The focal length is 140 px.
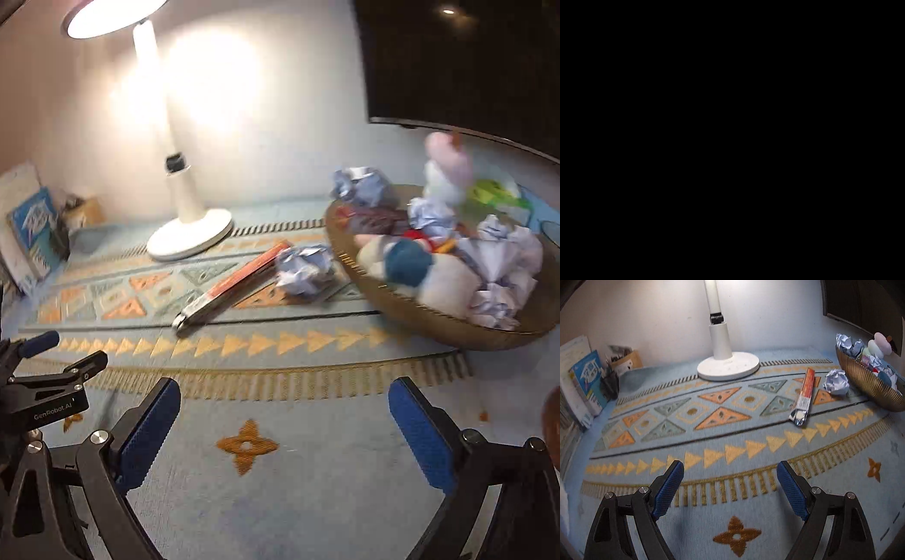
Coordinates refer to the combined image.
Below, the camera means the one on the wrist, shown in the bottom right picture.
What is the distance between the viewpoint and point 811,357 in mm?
357

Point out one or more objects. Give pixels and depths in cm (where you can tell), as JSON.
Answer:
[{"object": "books", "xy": [586, 381]}, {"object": "gold basket", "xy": [868, 383]}, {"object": "bench", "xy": [753, 509], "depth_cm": 11.1}, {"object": "long orange packet", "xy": [804, 398], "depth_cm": 19.2}, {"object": "crumpled paper ball", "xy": [836, 384], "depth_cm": 19.6}]

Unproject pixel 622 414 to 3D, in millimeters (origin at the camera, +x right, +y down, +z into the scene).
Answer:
(-278, -17, 264)

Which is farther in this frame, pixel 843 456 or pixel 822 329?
pixel 822 329

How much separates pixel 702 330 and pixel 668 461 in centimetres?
37.5

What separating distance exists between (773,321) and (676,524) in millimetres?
529

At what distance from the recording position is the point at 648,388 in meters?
0.329

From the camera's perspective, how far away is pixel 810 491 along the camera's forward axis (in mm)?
66

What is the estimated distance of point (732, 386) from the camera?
0.873 ft

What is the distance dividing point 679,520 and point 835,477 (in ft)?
0.590

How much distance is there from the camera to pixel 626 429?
221 millimetres

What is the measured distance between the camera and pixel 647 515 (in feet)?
0.151

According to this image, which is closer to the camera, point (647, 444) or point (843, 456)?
point (843, 456)

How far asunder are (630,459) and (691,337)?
1.213ft

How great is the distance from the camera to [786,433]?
17.1cm

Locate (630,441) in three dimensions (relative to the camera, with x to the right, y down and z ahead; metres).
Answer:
(-0.183, 0.038, 0.194)

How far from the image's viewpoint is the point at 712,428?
193 millimetres

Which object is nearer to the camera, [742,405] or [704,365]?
[742,405]
